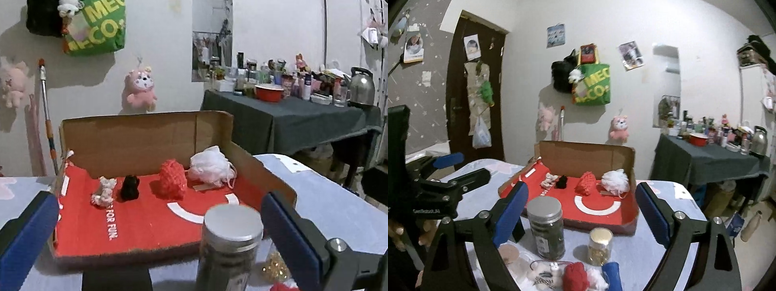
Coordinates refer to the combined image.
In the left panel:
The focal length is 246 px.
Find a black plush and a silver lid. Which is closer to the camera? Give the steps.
Black plush: at (129, 188), depth ~ 43.1 cm
Silver lid: at (233, 223), depth ~ 19.6 cm
Depths: 19.6 < 43.1
Closer to the camera: silver lid
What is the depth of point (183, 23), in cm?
142.2
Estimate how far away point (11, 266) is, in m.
0.061
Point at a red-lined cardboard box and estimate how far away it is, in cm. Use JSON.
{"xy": [141, 229], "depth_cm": 35.5}
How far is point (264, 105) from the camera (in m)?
1.121
